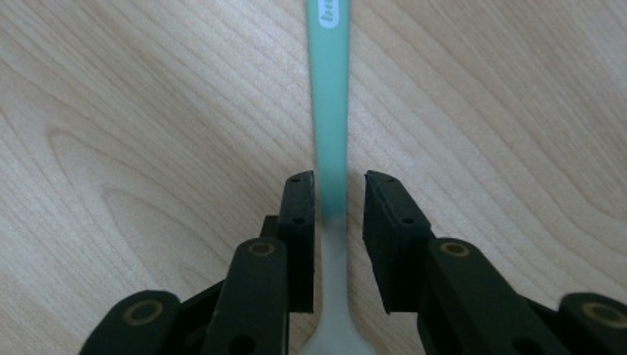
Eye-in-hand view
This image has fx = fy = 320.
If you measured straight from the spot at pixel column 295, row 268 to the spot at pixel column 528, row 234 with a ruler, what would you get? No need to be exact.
~10 cm
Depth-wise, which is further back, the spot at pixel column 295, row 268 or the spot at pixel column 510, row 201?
The spot at pixel column 510, row 201
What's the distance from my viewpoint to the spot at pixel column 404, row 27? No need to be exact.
~12 cm
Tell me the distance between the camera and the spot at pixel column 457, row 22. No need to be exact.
~12 cm
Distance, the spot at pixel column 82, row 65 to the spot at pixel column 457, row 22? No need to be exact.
~14 cm
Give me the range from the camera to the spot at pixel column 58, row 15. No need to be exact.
~11 cm
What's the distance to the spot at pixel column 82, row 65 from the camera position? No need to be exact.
~11 cm
